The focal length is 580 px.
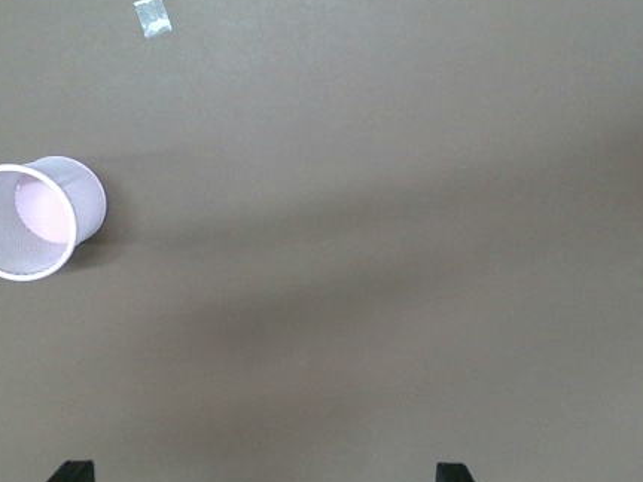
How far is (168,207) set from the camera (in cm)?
52.7

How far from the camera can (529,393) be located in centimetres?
60.2

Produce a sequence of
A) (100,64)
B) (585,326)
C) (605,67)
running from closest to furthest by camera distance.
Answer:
(100,64) → (605,67) → (585,326)

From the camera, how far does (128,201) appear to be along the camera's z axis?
0.523 m

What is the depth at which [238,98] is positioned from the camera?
51.0cm

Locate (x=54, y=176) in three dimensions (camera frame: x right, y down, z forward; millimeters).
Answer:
(-210, -51, 446)

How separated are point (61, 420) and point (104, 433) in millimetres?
45

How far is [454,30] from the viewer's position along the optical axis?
0.511m

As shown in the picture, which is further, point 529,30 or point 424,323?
point 424,323

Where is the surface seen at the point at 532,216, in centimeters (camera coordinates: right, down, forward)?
(20.0, -2.3, 55.6)

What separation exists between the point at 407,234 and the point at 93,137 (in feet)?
0.983

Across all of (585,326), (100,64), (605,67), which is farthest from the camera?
(585,326)

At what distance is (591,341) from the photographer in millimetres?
593

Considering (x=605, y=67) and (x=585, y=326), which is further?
(x=585, y=326)

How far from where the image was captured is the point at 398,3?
0.502 meters

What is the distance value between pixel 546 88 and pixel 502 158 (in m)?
0.072

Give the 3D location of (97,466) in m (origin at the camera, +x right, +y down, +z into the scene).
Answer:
(-0.234, 0.235, 0.584)

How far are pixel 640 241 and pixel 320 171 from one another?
0.322 m

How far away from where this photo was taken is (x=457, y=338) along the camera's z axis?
0.581 metres

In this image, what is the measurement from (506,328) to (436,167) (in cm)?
18.0

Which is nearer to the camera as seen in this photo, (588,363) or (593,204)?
(593,204)

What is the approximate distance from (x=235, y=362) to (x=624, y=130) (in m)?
0.430

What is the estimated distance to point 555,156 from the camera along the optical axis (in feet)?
1.788
